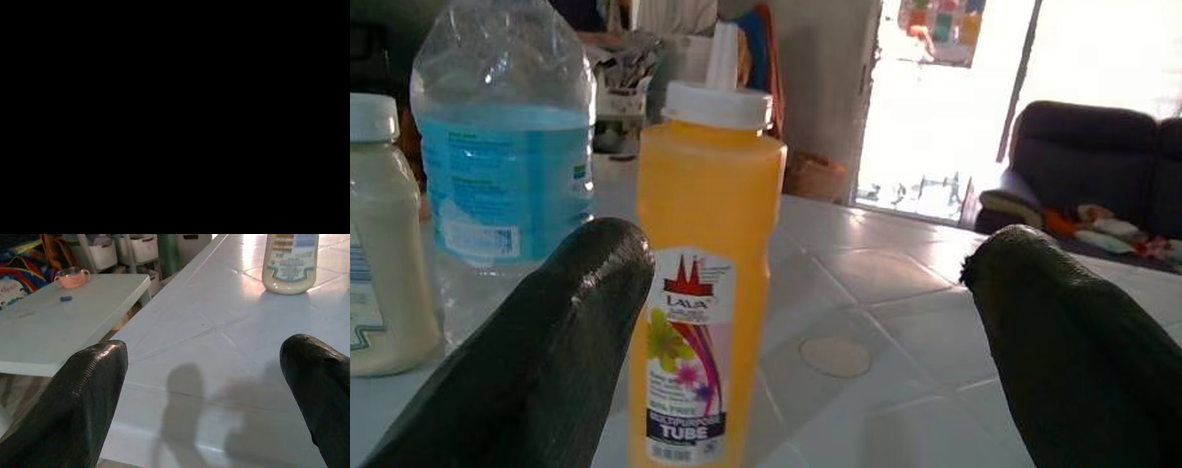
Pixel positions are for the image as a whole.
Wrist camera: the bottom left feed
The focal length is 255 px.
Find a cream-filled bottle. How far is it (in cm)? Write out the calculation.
Location: (293, 241)
Edge pixels: (267, 237), (318, 243)
Size in pixels = √((318 - 267)² + (243 - 237)²) = 51 px
Physical size ≈ 5.4 cm
Distance from the camera = focal length × physical size / size in pixels = 255 × 5.4 / 51 = 27.0 cm
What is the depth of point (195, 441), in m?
0.15
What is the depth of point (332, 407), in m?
0.07
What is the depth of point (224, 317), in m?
0.27
